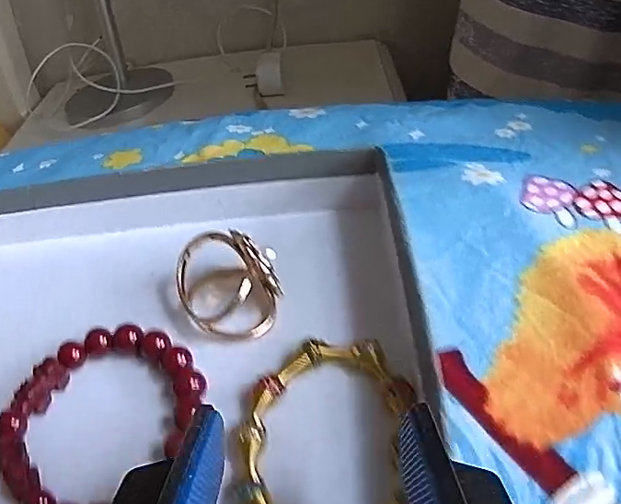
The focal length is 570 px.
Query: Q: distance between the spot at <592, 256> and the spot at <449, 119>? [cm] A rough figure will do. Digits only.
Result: 12
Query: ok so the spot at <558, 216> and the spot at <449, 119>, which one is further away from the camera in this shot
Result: spot at <449, 119>
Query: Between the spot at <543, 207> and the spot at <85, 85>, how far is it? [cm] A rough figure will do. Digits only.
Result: 71
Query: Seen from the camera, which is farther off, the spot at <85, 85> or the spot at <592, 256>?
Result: spot at <85, 85>
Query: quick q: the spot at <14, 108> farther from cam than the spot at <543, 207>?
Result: yes
